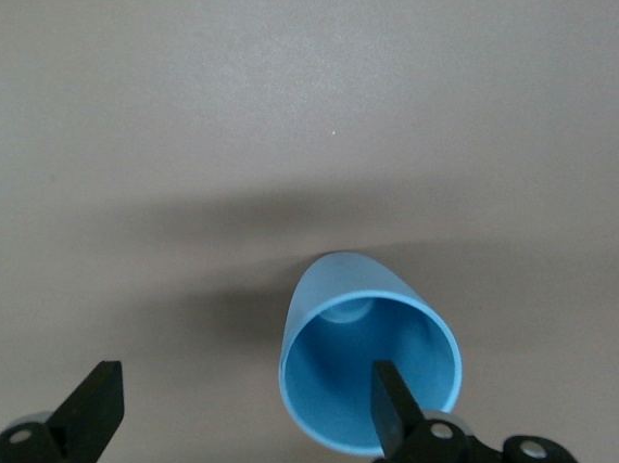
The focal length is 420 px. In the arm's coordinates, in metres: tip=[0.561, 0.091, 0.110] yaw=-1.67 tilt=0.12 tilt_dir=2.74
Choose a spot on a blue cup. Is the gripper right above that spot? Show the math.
Blue cup: at (354, 314)
Going straight down, the gripper lands at: (265, 267)
Offset right in the picture: about 0.060 m
Offset up in the picture: about -0.034 m
Picture right, in the arm's axes = (cos(yaw), sin(yaw)) = (cos(-1.67), sin(-1.67)) = (-0.099, -0.995)
Picture up, in the arm's axes = (-sin(yaw), cos(yaw)) = (0.995, -0.099)
Move = offset right * picture right + offset up * picture up = 0.060 * (-0.099, -0.995) + (-0.034) * (0.995, -0.099) = (-0.040, -0.056) m
Target = tip + move = (0.561, 0.091) + (-0.040, -0.056) = (0.521, 0.035) m
Distance to move = sqrt((-0.040)^2 + (-0.056)^2) = 0.069 m
Lined up (within 0.02 m)? 0.069 >= 0.02, so no
